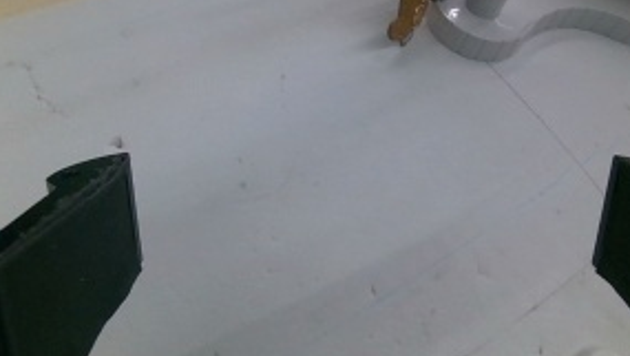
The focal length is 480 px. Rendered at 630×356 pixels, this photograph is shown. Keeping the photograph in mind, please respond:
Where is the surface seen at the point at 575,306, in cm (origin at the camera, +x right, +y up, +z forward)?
(11.1, -5.4, 20.6)

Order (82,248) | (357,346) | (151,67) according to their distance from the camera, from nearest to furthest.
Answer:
(82,248), (357,346), (151,67)

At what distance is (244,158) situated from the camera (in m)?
0.217

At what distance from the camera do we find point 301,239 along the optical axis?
20.4 centimetres

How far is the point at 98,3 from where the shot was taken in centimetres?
24.5

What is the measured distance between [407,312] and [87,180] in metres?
0.148

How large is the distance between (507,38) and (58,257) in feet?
0.808

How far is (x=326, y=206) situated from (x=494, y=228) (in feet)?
0.252

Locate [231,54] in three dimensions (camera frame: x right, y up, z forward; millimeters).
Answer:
(-43, 63, 241)

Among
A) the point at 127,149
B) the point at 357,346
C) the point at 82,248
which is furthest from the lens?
the point at 127,149

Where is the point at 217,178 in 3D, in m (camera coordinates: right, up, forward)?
(-0.043, 0.000, 0.211)

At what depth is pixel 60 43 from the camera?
0.758 ft

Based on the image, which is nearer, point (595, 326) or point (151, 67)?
point (595, 326)

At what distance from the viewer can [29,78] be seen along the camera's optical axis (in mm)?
221

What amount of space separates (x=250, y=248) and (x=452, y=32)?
15.7cm

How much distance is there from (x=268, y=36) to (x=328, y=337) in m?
0.152

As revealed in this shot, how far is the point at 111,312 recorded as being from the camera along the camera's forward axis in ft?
0.273

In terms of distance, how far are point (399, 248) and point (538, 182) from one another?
0.081m

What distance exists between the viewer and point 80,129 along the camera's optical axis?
21.3cm

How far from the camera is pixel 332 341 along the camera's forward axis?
18.7 centimetres

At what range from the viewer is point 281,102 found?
232mm

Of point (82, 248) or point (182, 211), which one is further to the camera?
point (182, 211)

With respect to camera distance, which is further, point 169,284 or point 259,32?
point 259,32
